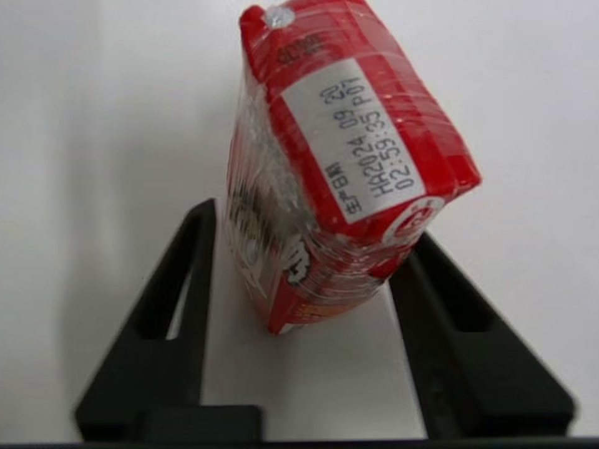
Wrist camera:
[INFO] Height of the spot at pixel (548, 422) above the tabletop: 6.6 centimeters
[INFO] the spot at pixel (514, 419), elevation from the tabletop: 6.6 centimeters
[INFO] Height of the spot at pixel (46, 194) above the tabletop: 0.0 centimeters
